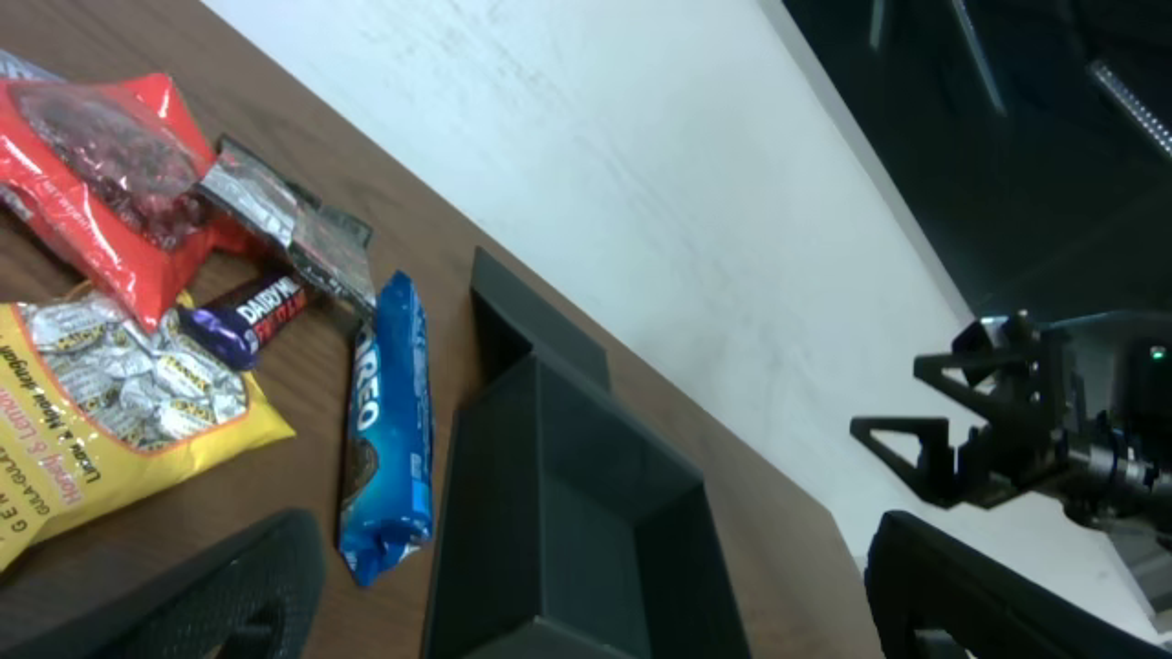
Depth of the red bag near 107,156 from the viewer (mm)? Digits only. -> 251
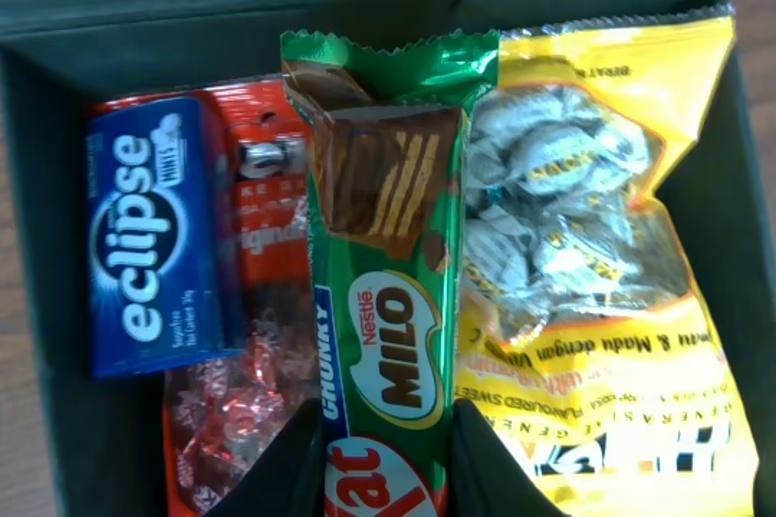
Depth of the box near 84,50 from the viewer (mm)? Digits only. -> 121
